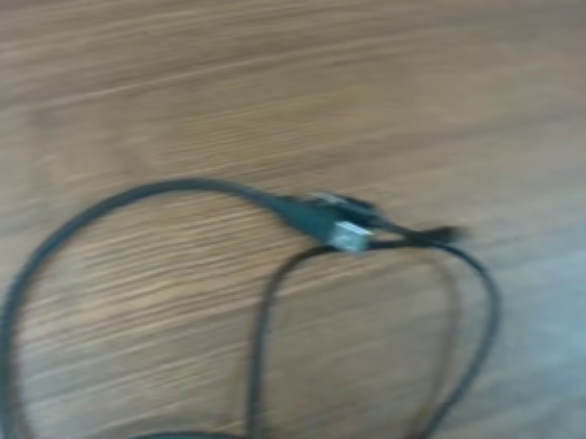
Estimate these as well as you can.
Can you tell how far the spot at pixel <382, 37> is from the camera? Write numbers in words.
thirty-two centimetres

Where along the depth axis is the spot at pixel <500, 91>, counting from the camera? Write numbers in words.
thirty-two centimetres

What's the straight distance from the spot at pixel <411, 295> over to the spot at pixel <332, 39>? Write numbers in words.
thirteen centimetres

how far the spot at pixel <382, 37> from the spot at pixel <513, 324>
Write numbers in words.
sixteen centimetres

